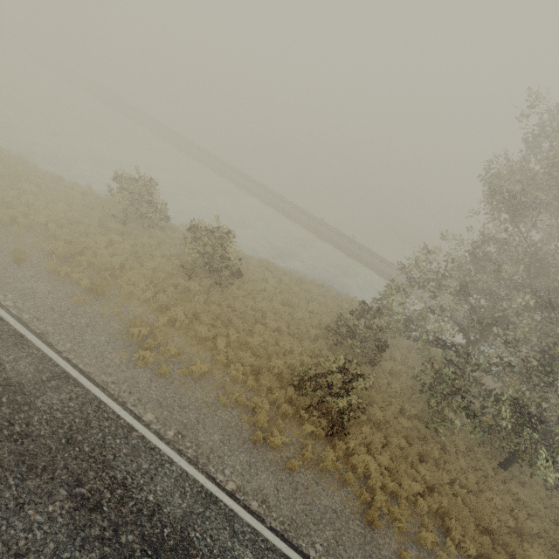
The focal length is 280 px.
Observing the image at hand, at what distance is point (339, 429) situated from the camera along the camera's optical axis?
9.88 m

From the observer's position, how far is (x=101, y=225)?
14609mm

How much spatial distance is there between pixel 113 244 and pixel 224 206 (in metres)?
14.7

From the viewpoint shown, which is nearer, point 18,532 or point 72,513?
point 18,532

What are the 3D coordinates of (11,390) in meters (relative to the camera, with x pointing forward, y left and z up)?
(6.89, 6.60, -2.74)

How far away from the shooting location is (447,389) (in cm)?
1120

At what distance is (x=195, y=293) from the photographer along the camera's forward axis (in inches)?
534

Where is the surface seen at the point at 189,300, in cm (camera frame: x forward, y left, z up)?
(1305, 422, -100)

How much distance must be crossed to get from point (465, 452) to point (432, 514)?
4.38 meters

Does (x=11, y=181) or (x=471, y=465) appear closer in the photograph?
(x=471, y=465)

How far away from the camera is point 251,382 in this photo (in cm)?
1033

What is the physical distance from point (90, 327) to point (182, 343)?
3.11 meters

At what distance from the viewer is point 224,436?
8.57 metres

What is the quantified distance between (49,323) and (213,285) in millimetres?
7138

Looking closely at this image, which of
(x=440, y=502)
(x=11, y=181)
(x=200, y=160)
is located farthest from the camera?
(x=200, y=160)

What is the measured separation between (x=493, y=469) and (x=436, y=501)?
211 inches

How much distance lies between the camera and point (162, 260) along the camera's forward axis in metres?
14.2

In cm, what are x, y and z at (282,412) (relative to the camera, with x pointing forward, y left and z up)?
(992, -11, -473)

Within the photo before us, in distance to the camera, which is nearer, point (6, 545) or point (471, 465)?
point (6, 545)

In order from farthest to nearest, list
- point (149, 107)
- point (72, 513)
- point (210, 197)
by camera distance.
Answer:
point (149, 107) > point (210, 197) > point (72, 513)

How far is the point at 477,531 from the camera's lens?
30.0ft

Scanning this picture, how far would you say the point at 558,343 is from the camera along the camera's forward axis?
959cm
